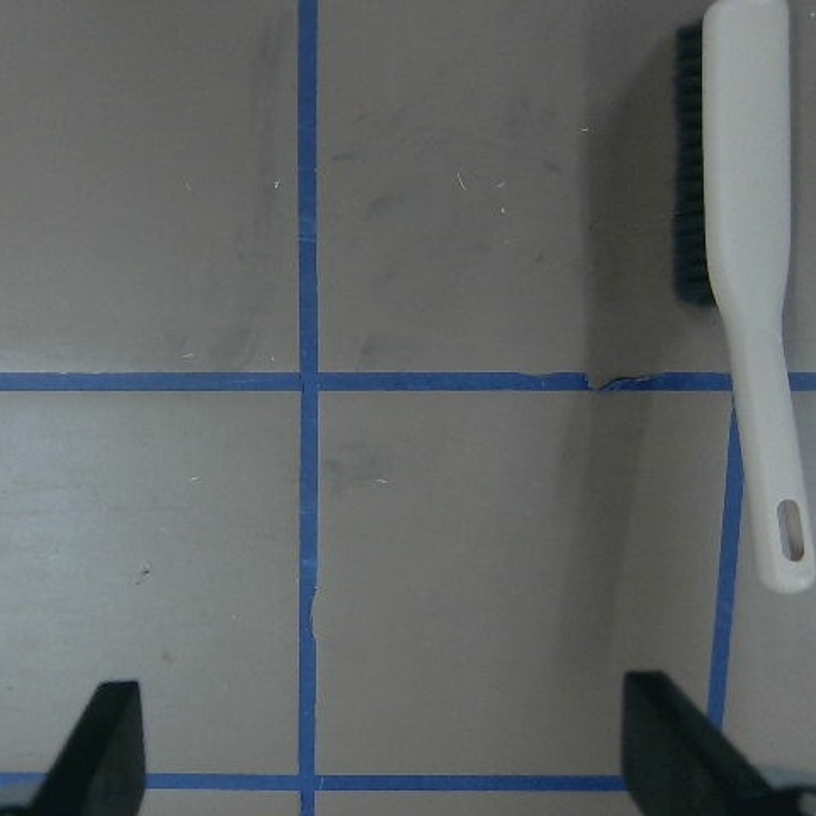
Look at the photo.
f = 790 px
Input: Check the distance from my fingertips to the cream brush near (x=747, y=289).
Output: Around 30.6 cm to the cream brush near (x=747, y=289).
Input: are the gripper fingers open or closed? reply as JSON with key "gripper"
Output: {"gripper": "open"}
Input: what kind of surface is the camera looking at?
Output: Grey flat surface with a blue tape grid
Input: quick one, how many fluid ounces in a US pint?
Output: There are 16 US fluid ounces in a US pint.
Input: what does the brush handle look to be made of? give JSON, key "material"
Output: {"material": "plastic"}
